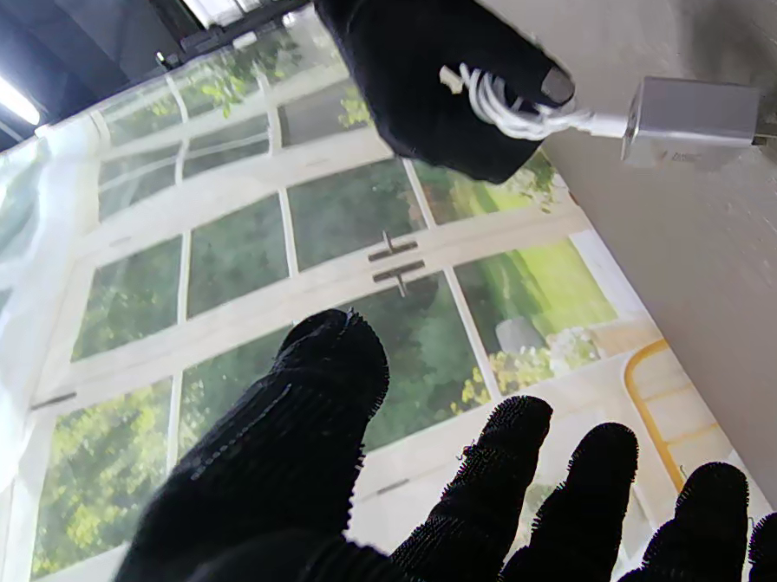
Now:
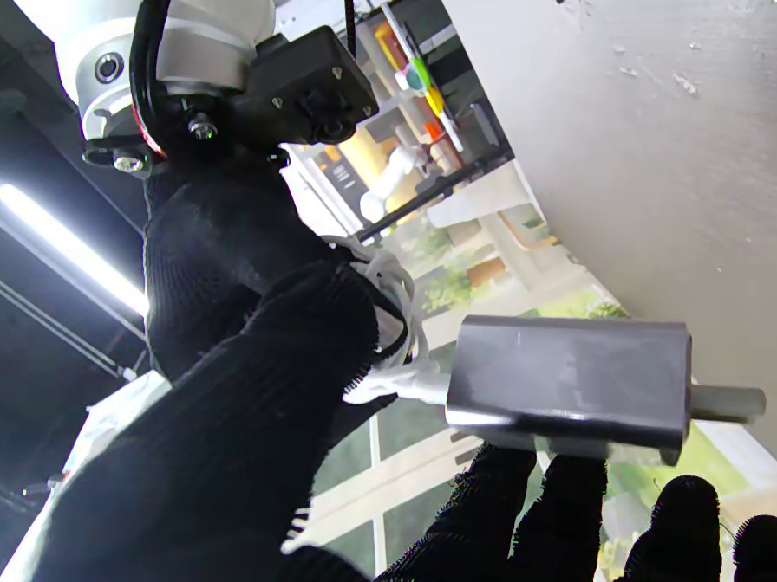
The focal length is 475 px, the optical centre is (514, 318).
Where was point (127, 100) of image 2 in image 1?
out of view
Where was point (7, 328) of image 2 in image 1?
out of view
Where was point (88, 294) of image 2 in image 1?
out of view
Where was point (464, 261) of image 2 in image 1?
hidden
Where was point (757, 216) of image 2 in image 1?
hidden
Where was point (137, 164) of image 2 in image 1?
out of view
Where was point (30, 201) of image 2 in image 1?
out of view
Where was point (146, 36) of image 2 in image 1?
out of view
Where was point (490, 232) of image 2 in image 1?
hidden
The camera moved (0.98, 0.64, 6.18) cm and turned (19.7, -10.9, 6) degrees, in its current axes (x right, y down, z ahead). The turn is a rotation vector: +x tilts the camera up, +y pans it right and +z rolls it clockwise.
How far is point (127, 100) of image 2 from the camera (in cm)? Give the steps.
Same point in image 1: out of view, so can't triangulate
Estimated depth ≈ 18.1 cm
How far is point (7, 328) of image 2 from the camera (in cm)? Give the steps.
Same point in image 1: out of view, so can't triangulate
Estimated depth ≈ 262.0 cm
